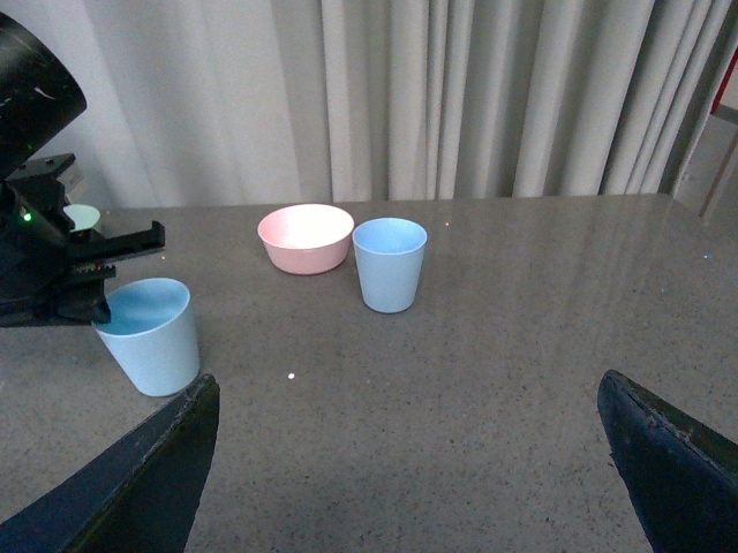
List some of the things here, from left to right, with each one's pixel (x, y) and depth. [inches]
- white curtain: [191, 101], 26.1 in
- pink bowl: [301, 239], 25.0 in

